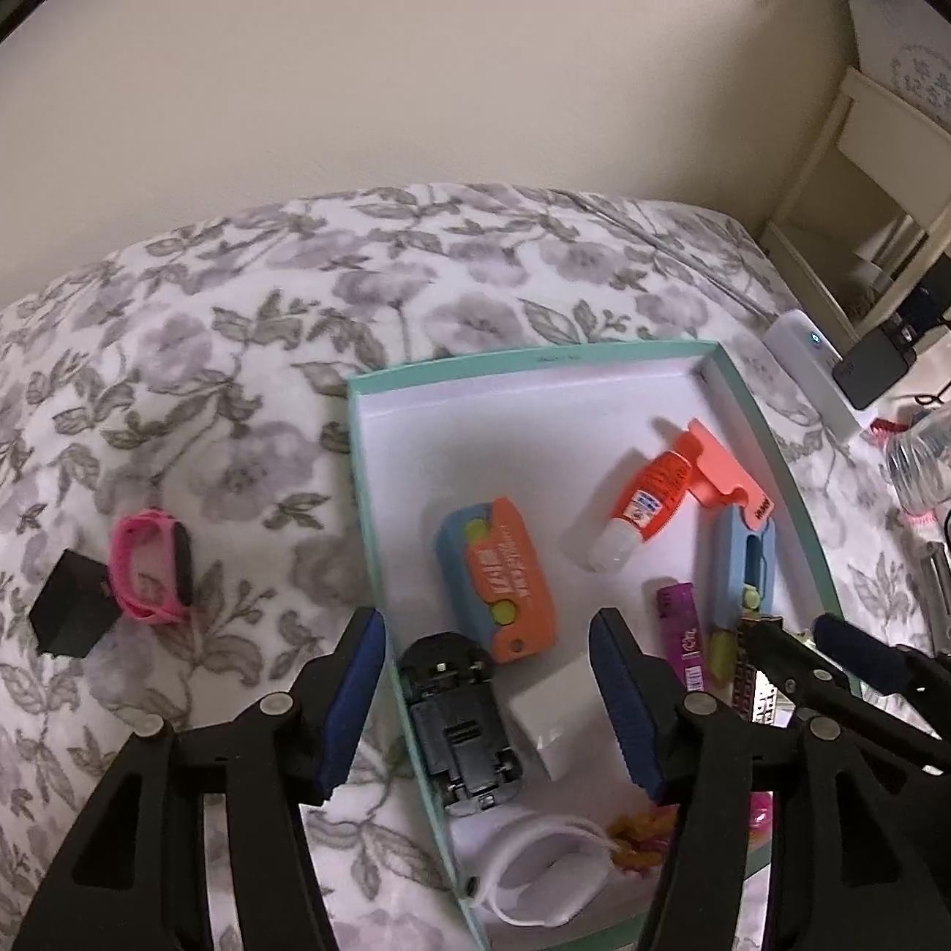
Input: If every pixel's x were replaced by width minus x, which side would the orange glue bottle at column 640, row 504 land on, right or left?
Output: left
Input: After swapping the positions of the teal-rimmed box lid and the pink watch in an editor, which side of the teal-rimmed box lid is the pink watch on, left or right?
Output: right
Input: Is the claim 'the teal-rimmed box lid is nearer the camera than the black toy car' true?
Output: no
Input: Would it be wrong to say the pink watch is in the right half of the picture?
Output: yes
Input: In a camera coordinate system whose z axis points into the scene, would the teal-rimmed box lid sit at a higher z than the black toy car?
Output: yes
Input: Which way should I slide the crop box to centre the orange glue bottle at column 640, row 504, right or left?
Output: right
